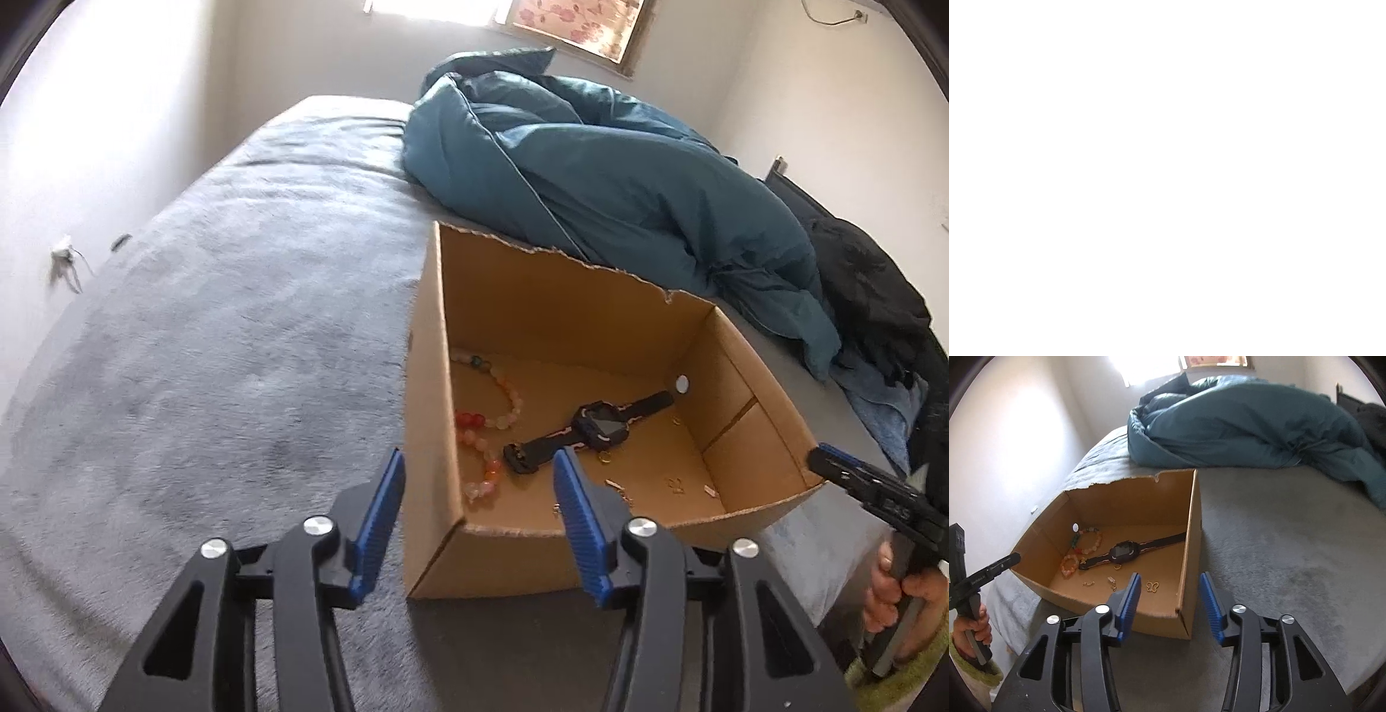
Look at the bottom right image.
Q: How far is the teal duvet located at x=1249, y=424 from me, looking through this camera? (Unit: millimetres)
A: Approx. 357 mm.
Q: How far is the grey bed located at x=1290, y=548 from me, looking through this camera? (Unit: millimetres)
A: Approx. 243 mm.
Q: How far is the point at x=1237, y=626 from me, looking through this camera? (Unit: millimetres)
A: Approx. 69 mm.
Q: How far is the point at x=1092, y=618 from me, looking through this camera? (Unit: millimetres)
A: Approx. 68 mm.
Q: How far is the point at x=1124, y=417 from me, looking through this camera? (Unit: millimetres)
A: Approx. 1587 mm.
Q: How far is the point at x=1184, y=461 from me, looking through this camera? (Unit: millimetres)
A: Approx. 486 mm.
